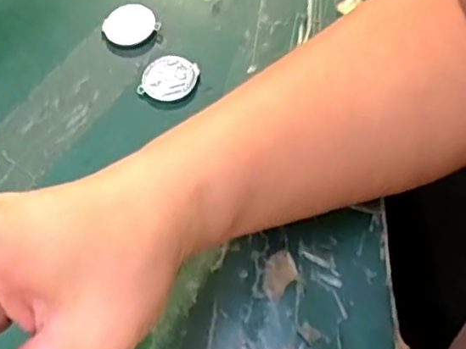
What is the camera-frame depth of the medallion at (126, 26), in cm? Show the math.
Opposite edges: (101, 26), (158, 26)
Real size across the view ~ 3.4 cm
Size in pixels = 158 - 101 = 57 px
Focal length ~ 640 px
Depth = focal length * real size / size in pixels = 640 * 3.4 / 57 = 38.2 cm
